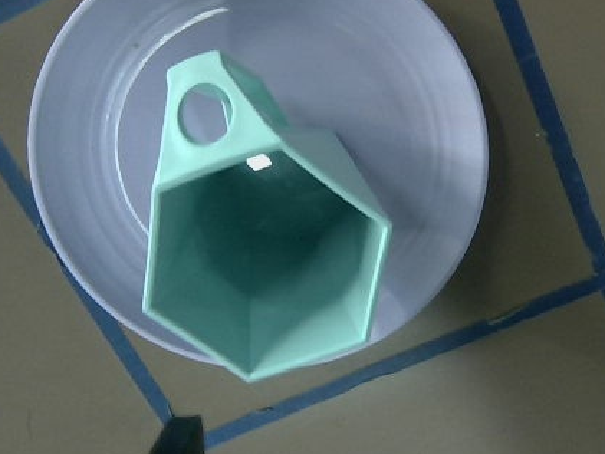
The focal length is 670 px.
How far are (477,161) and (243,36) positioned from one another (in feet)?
0.388

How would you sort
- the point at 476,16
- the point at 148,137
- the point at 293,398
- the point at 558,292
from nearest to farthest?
the point at 476,16
the point at 148,137
the point at 558,292
the point at 293,398

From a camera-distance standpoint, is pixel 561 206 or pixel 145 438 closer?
pixel 561 206

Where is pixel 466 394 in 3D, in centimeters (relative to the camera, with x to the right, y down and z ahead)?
(8.8, 9.0, 35.8)

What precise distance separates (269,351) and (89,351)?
138 mm

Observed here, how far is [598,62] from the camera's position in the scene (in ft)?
0.967

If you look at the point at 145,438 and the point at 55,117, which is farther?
the point at 145,438

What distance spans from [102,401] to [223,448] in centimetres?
7.0

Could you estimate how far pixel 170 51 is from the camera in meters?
0.298

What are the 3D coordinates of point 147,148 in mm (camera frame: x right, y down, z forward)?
(-72, -37, 314)

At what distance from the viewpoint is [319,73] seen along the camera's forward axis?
0.986 feet

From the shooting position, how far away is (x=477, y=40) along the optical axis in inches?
11.60

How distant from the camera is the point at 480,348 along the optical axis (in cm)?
34.8

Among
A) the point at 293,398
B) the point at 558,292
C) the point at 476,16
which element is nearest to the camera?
the point at 476,16

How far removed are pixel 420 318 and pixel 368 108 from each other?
4.46 inches

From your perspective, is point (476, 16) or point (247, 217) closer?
point (476, 16)

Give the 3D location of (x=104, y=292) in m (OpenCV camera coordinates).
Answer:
(-0.092, 0.030, 0.319)

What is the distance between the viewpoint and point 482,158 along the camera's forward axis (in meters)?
0.289

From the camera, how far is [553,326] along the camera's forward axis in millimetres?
342

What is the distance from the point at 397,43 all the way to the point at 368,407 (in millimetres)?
194

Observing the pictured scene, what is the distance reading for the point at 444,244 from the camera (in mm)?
305

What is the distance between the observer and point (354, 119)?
0.307 metres

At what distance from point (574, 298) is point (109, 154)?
0.239 m
